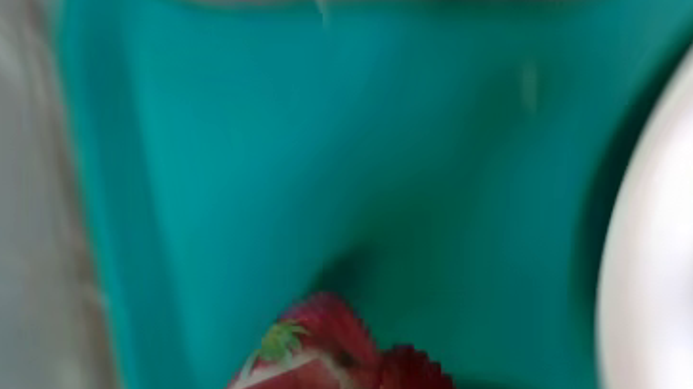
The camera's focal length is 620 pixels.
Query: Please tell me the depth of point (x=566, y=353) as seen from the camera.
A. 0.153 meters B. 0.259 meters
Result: A
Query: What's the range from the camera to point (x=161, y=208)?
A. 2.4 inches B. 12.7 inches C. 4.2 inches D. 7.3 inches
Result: D
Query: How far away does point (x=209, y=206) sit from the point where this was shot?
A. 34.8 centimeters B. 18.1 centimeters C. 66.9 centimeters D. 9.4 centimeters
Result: B
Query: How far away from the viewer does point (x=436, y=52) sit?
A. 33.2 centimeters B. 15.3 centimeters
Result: B
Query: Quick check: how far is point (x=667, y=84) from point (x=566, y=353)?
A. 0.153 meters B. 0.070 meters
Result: B
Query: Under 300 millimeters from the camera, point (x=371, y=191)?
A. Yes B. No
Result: A
